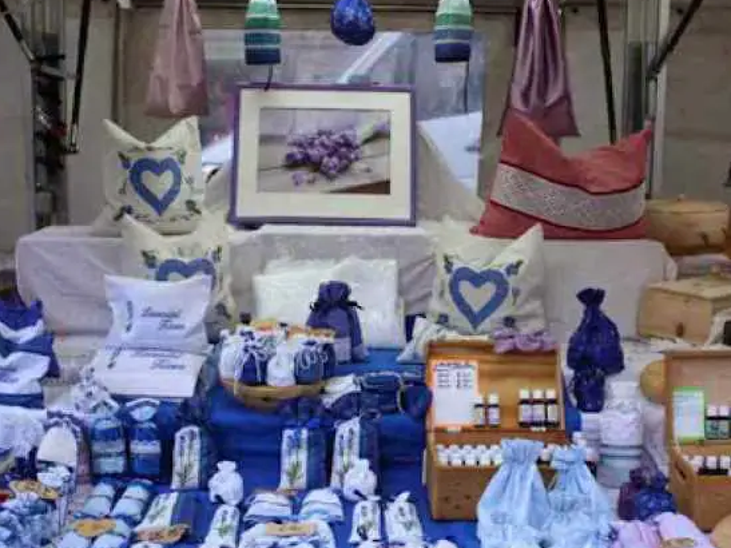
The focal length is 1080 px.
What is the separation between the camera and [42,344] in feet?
10.6

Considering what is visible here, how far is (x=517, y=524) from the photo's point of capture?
8.44 ft

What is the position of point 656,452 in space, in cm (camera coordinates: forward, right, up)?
(309, 83, -51)

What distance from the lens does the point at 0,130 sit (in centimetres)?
637

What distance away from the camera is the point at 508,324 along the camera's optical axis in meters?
3.72

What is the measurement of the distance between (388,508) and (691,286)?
1669 millimetres

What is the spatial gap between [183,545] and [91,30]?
14.3ft

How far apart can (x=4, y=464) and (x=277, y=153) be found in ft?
6.24

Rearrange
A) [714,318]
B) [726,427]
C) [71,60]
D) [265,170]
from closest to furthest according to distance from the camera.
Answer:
[726,427], [714,318], [265,170], [71,60]

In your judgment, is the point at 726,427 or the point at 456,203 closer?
the point at 726,427

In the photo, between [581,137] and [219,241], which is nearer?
[219,241]

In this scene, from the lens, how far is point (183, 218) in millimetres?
4102

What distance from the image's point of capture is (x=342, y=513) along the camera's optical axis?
9.23 feet

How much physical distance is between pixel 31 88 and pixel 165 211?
1.44 meters

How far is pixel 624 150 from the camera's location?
4.18 metres

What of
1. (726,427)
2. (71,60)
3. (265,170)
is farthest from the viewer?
(71,60)

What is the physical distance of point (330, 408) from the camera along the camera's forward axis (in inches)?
122

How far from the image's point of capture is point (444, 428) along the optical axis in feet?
9.59

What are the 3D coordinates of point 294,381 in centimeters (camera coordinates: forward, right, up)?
(311, -20, -31)

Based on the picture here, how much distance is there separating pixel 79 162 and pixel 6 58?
723 mm

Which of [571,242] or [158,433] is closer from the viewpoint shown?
[158,433]

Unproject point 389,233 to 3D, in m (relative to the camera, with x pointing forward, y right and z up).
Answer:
(4.19, 0.09, 0.16)

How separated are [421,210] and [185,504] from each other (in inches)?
82.7
